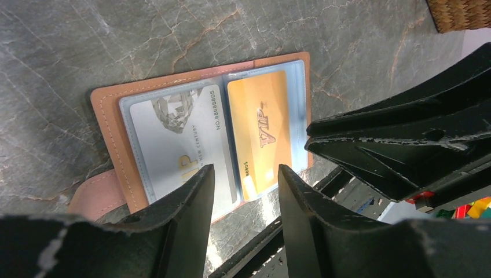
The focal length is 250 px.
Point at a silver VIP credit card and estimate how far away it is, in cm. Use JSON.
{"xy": [174, 121], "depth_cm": 14.6}
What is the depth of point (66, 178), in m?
0.119
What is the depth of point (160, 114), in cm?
14.0
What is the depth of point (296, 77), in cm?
19.8
